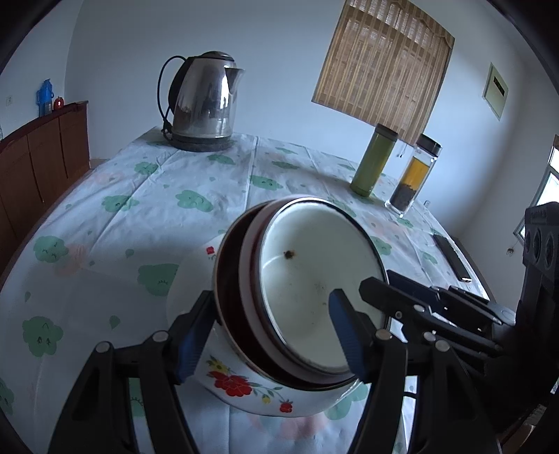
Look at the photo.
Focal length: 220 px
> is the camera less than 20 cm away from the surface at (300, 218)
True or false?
true
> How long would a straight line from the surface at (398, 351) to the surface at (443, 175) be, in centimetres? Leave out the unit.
273.1
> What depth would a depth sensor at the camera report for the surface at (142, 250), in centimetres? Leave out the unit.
21.1
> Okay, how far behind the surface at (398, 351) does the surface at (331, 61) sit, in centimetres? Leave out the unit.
116.9
